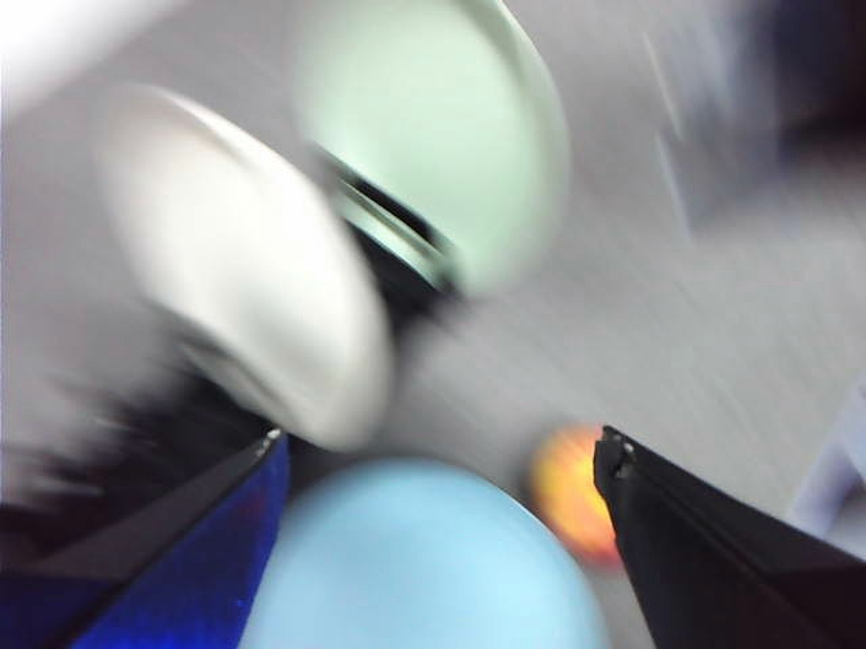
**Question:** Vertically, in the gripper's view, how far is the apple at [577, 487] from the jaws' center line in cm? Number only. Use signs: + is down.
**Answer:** +14

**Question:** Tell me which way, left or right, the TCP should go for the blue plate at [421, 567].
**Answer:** left

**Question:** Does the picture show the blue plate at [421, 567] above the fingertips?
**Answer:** no

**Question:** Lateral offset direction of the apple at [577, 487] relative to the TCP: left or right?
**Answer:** right

